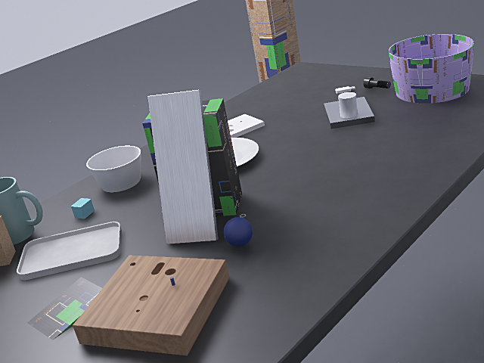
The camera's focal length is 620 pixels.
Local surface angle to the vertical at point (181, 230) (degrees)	21°
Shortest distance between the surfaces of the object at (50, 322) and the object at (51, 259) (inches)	2 inches
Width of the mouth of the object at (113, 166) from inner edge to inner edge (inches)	4 inches
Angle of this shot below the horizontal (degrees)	26°
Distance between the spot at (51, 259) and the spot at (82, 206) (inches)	5 inches
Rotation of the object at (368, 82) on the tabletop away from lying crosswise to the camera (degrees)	44°
